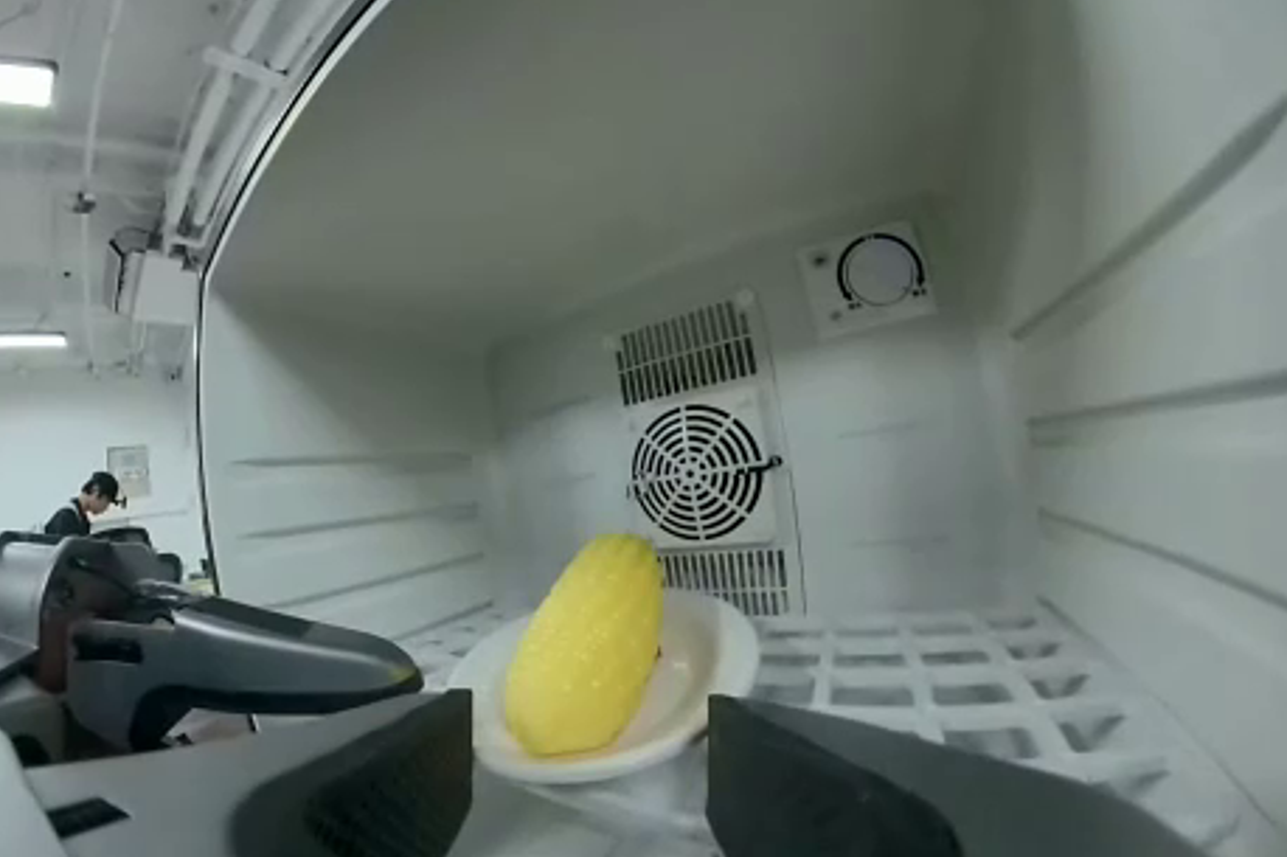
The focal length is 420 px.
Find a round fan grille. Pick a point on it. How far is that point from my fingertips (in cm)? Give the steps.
Where the fingertips would meet: pixel (557, 684), depth ≈ 10.7 cm
Round fan grille: pixel (698, 462), depth ≈ 24.7 cm
Ahead = object depth − fingertip depth = 24.7 − 10.7 = 14.0 cm
Right of the fingertips ≈ 7.5 cm
Down from the fingertips ≈ -6.6 cm
Distance = √(ahead² + right² + down²) = √(14.0² + 7.5² + (-6.6)²) = 17.2 cm
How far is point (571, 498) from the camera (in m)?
0.304
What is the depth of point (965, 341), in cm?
16.5
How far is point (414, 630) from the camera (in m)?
0.271
